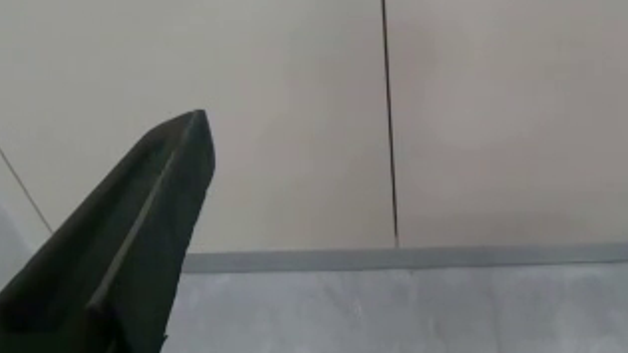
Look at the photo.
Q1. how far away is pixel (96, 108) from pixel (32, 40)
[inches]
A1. 3.1

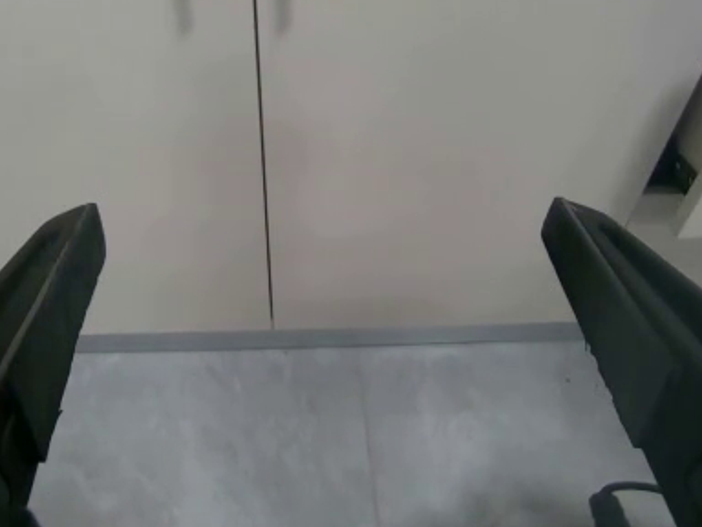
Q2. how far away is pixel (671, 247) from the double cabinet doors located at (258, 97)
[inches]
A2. 20.2

